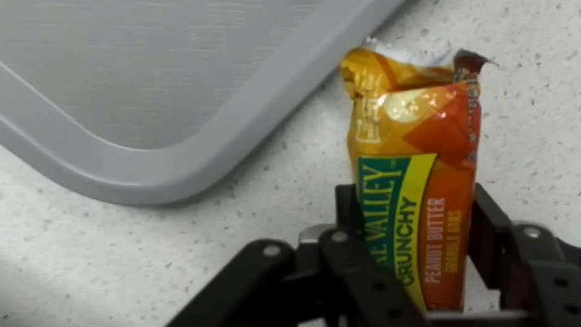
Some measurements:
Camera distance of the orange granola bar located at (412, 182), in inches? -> 5.4 inches from the camera.
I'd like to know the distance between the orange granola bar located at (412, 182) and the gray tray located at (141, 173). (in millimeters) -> Somewhere around 119 millimeters.
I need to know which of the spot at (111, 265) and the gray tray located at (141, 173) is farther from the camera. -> I'd go with the spot at (111, 265).
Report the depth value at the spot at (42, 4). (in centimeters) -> I'd say 18.4 centimeters.
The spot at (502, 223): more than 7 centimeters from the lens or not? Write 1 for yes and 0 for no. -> 1
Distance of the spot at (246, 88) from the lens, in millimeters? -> 191 millimeters from the camera.
